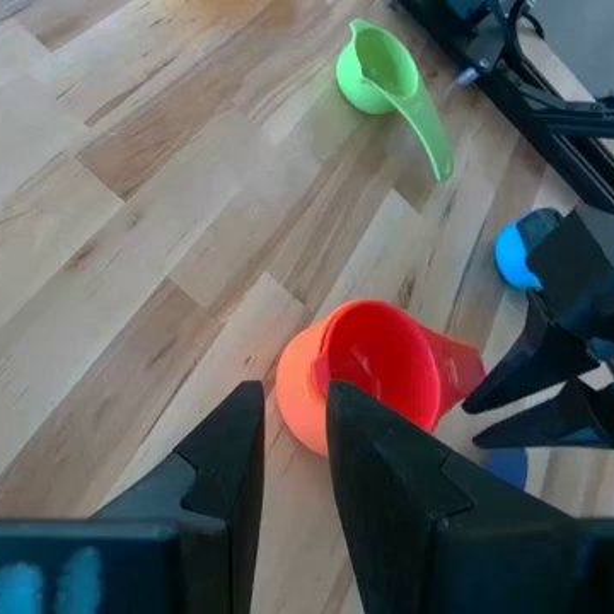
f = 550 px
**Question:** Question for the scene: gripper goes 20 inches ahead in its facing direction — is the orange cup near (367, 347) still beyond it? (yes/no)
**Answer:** No.

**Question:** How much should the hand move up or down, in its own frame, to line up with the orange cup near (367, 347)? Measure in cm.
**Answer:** Down: 7.6 centimetres.

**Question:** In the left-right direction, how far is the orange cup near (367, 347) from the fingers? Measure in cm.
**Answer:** Right: 5.8 centimetres.

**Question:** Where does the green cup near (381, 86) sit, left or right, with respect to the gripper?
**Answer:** Right.

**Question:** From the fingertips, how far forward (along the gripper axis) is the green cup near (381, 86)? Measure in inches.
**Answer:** 14.6 inches.

